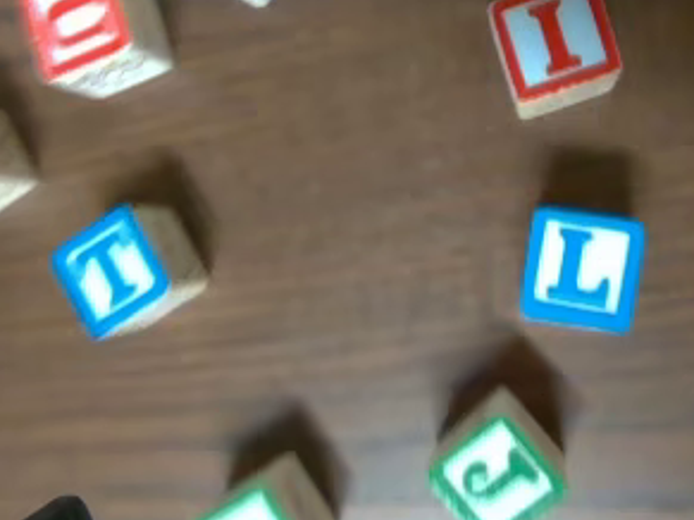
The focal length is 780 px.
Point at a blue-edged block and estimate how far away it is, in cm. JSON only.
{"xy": [587, 244], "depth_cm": 21.0}
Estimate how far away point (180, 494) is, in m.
0.266
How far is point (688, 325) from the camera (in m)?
0.236
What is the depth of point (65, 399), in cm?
27.2
